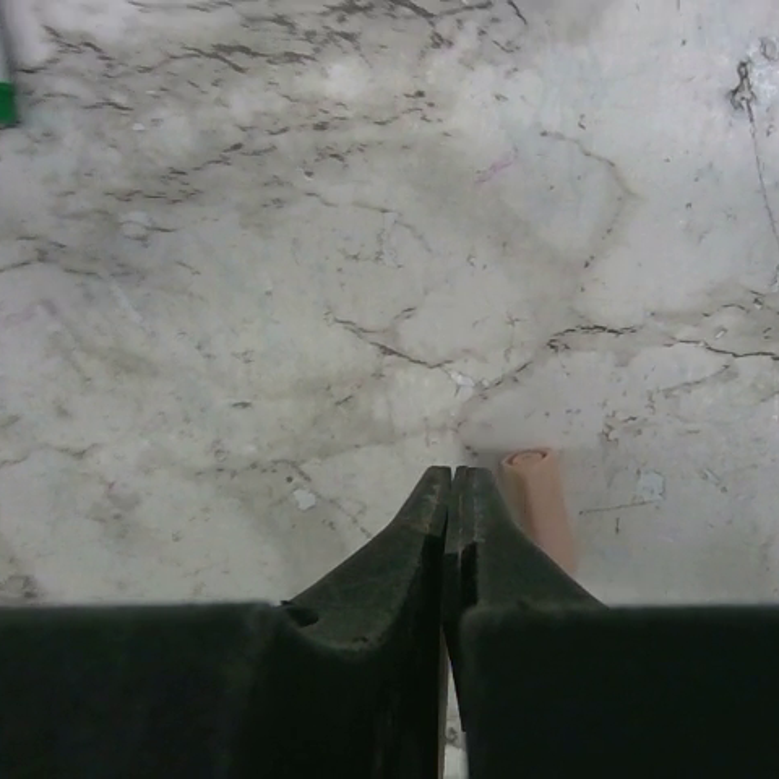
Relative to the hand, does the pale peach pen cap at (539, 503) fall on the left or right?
right
